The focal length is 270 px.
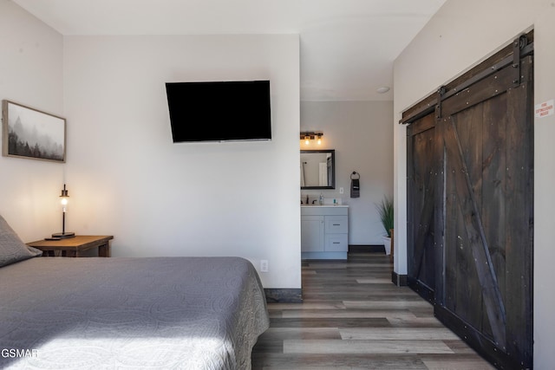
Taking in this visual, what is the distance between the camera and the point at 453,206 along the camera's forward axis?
2.16 meters

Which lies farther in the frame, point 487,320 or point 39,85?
point 39,85

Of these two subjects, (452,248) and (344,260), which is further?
(344,260)

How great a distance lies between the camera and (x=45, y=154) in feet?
8.18

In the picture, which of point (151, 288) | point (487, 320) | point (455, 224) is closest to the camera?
point (151, 288)

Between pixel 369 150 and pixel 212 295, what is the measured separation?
432 centimetres

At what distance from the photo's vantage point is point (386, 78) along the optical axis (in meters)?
3.94

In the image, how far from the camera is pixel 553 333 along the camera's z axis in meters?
1.32

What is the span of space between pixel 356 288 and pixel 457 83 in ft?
7.53

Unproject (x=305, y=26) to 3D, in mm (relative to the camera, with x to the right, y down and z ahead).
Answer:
(271, -1528, 2607)

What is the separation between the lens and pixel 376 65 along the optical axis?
3510 millimetres

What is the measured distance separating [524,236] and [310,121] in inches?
150

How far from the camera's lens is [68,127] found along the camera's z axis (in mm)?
2727

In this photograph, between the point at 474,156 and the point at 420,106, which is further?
the point at 420,106

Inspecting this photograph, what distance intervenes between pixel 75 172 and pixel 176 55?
156 centimetres

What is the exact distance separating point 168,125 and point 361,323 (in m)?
2.58

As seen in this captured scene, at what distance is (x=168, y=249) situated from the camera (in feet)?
8.99

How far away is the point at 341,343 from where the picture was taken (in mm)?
2014

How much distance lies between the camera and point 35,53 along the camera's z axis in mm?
2441

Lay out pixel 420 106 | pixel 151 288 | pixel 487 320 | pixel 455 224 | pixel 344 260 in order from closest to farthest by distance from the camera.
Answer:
pixel 151 288, pixel 487 320, pixel 455 224, pixel 420 106, pixel 344 260

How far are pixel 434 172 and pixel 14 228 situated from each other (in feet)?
12.2

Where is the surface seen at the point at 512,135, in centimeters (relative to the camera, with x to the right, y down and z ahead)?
(136, -29, 157)

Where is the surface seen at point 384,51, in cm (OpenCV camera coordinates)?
(124, -155, 314)
